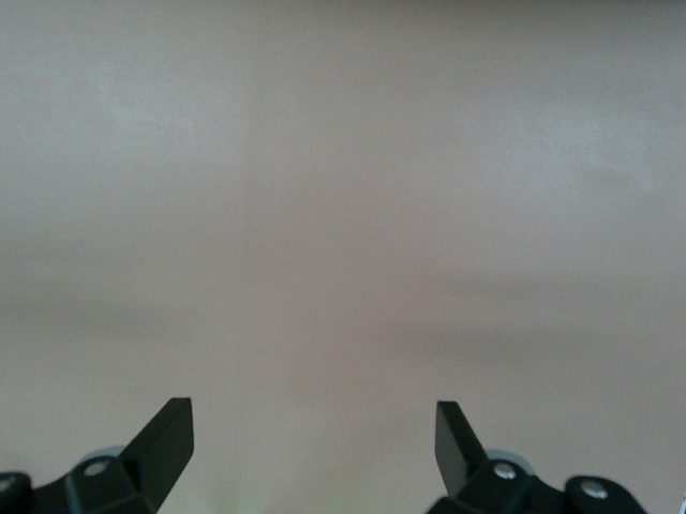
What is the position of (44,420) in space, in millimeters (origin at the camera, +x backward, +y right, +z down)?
(-629, -461, 248)

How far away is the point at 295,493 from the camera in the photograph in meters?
0.67

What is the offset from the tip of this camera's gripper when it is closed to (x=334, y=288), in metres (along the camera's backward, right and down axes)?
(-0.437, -0.005, -0.016)

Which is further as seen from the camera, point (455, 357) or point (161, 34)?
point (455, 357)

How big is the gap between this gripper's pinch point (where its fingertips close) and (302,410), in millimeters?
509

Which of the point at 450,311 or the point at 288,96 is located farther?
the point at 450,311

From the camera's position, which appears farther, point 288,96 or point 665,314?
point 665,314

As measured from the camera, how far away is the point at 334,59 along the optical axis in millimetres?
541

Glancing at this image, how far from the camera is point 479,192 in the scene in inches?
22.84

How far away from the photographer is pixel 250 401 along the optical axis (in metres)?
0.63

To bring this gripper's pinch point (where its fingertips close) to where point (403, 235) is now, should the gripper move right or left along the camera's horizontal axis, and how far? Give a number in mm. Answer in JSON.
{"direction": "right", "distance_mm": 93}

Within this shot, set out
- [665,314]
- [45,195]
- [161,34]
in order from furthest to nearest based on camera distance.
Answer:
[665,314]
[45,195]
[161,34]

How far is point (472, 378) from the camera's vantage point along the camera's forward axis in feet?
2.08

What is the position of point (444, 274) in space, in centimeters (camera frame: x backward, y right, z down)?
(-60.2, 14.3, 2.3)

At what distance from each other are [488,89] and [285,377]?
1.643ft

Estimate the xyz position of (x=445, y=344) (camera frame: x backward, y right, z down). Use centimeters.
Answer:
(-62.3, 15.0, 12.9)

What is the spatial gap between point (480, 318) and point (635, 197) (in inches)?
10.96

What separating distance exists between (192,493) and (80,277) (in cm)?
38.2

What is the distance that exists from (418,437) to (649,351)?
0.38m

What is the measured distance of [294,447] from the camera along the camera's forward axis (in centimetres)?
65.0

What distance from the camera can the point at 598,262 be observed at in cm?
60.5

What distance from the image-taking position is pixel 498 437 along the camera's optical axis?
2.153 feet

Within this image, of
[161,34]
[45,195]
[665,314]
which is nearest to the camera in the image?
[161,34]

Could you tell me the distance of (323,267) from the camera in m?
0.59

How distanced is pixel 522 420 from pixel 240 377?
44.5 centimetres

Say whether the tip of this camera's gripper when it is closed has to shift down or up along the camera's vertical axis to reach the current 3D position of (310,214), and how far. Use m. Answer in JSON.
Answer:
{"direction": "up", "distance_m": 0.121}

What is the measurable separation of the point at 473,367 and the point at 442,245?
0.649 ft
